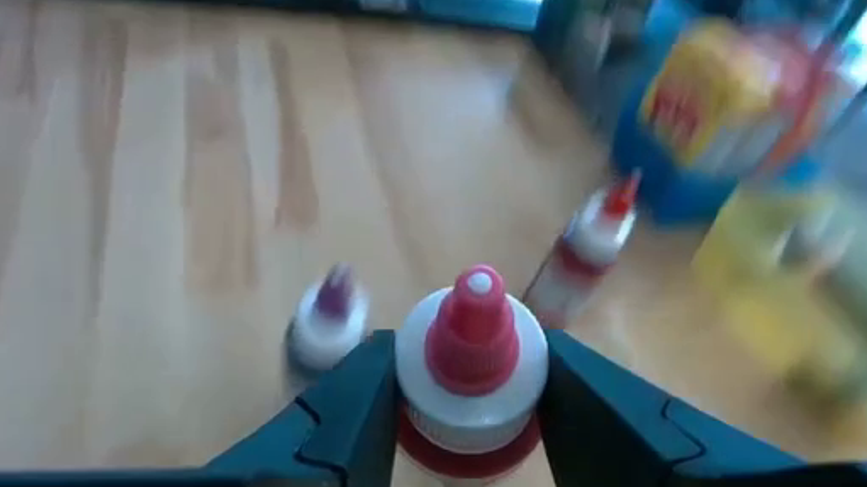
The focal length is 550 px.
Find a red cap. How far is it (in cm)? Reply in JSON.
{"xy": [470, 347], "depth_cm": 8.4}
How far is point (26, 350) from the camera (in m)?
0.273
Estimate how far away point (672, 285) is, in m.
0.418
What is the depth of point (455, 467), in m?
0.100
